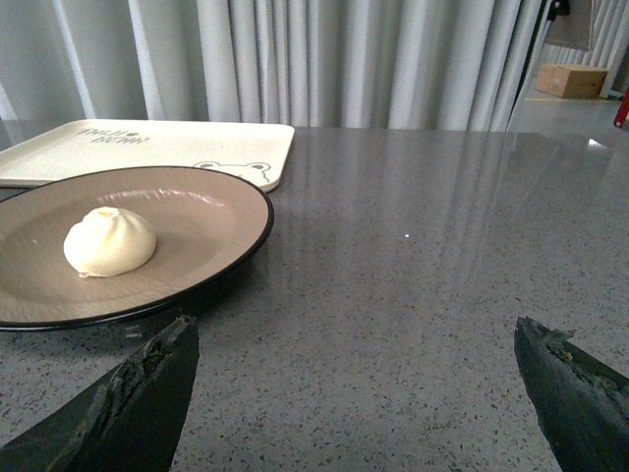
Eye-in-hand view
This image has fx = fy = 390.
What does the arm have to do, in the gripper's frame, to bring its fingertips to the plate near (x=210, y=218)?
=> 3.8 inches to the left, 3.2 inches down, 8.8 inches forward
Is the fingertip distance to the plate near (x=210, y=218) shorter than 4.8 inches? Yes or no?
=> no
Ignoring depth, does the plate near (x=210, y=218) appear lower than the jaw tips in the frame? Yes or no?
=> no
